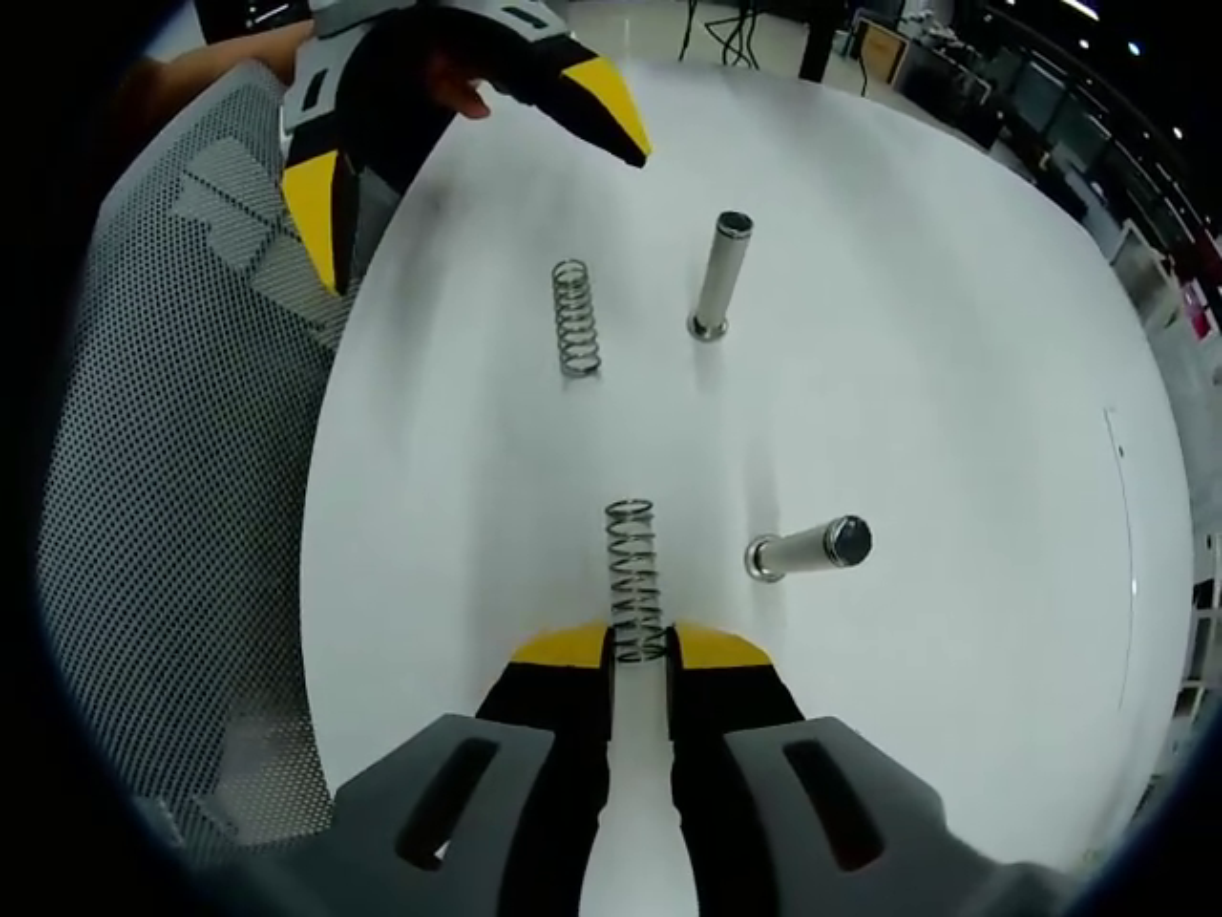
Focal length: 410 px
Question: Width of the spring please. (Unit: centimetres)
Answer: approximately 1.6 cm

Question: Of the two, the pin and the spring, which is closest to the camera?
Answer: the pin

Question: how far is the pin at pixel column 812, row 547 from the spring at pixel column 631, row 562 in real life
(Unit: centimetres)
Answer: approximately 6.3 cm

